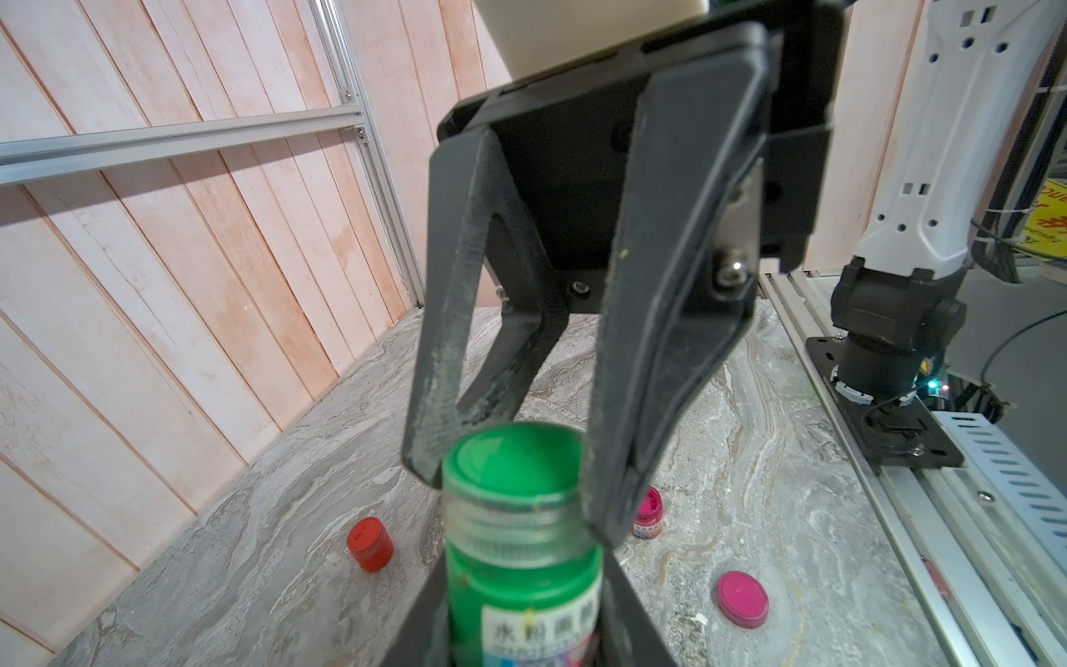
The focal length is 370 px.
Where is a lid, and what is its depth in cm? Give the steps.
Pixel: (742, 601)
Edge pixels: (728, 617), (757, 581)
Span in pixels = √((757 - 728)² + (617 - 581)²) = 46 px
Real span ≈ 3.5 cm
Distance from the camera = focal length · real span / span in pixels = 370 · 3.5 / 46 = 28.2 cm
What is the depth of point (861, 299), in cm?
35.7
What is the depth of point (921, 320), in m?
0.328
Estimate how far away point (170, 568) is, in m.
0.398
